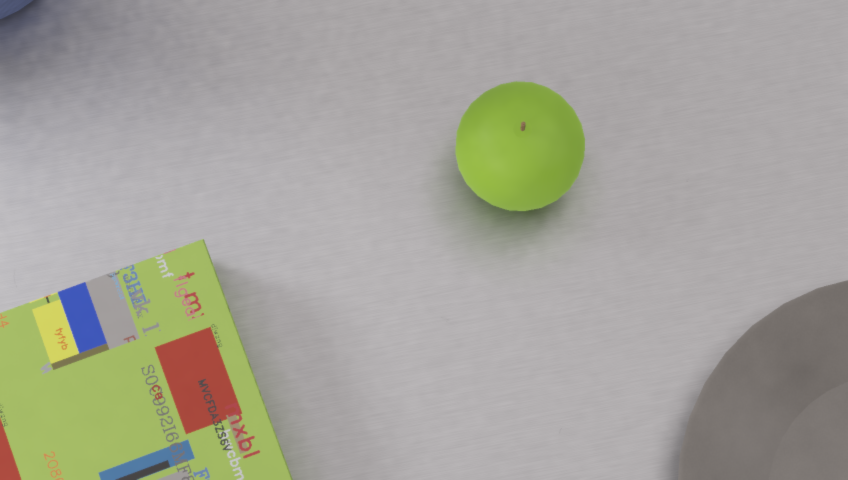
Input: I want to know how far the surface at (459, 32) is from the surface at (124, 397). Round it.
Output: approximately 0.3 meters
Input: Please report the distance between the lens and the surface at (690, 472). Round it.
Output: approximately 1.4 meters
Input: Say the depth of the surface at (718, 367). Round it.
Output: approximately 1.4 meters
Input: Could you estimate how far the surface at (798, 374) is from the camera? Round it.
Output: approximately 1.4 meters
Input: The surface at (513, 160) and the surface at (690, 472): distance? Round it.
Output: approximately 0.2 meters
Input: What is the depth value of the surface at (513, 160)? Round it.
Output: approximately 1.4 meters
